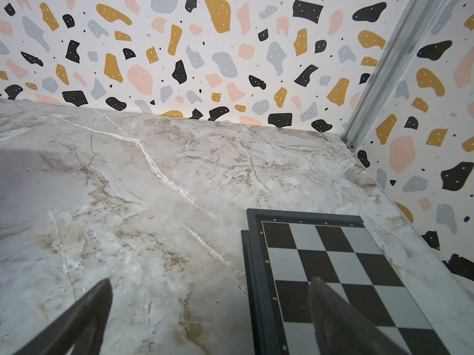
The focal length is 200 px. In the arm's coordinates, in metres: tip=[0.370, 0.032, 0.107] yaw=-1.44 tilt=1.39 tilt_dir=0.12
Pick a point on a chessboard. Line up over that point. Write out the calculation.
Chessboard: at (296, 245)
Where the gripper would land: (200, 352)
Error right in the picture: about 0.086 m
Error up in the picture: about 0.064 m
Picture right, in the arm's axes = (cos(yaw), sin(yaw)) = (cos(-1.44), sin(-1.44)) = (0.130, -0.991)
Picture up, in the arm's axes = (-sin(yaw), cos(yaw)) = (0.991, 0.130)
Move = error right * picture right + error up * picture up = 0.086 * (0.130, -0.991) + 0.064 * (0.991, 0.130) = (0.075, -0.077) m
New position = tip + move = (0.370, 0.032) + (0.075, -0.077) = (0.445, -0.045) m
Length of the move = sqrt(0.075^2 + (-0.077)^2) = 0.107 m
Already lined up (within 0.02 m)? 0.107 >= 0.02, so no
